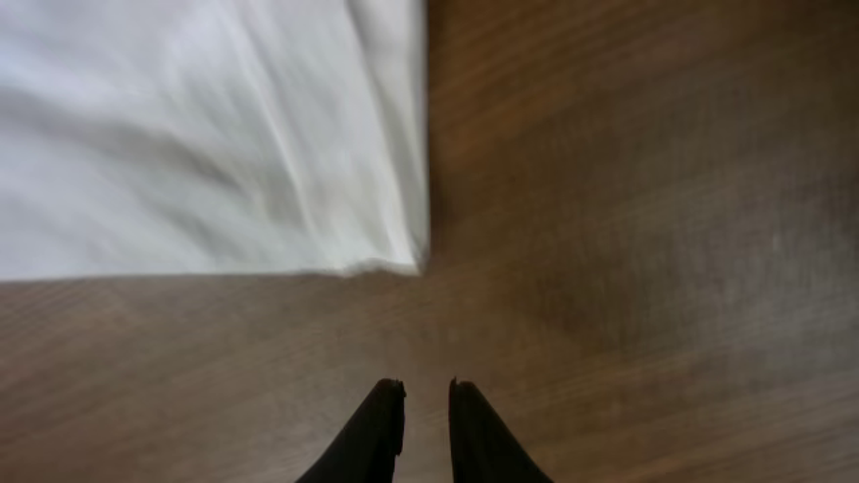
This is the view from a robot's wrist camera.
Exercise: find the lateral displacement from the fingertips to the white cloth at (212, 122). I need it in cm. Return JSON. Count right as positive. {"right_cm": -6.0}
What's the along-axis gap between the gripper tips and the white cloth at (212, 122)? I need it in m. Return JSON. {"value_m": 0.052}
